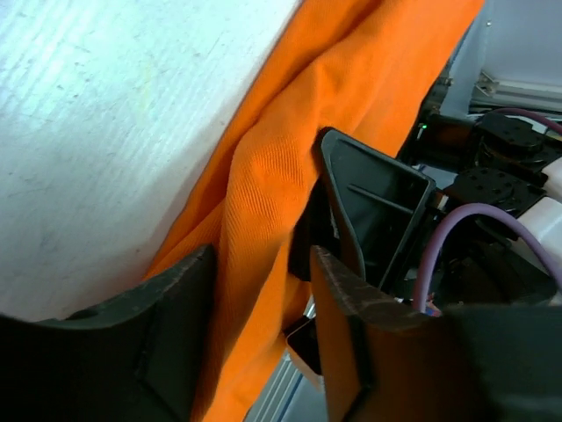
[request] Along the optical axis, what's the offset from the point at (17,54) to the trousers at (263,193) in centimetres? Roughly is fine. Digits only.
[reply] 6
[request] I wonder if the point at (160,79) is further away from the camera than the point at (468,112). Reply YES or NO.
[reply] NO
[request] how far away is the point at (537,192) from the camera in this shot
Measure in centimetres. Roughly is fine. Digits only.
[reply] 28
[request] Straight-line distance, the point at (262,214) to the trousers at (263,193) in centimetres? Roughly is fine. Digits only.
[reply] 1
